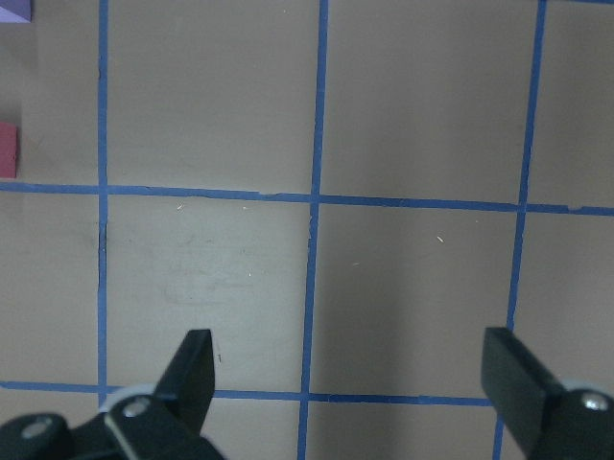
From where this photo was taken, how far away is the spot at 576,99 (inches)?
20.1 inches

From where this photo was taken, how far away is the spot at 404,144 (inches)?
20.0 inches

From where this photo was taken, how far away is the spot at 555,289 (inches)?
20.5 inches

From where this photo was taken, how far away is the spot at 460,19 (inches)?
19.7 inches

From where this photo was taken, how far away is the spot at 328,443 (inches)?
20.7 inches

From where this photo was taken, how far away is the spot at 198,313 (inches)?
20.2 inches

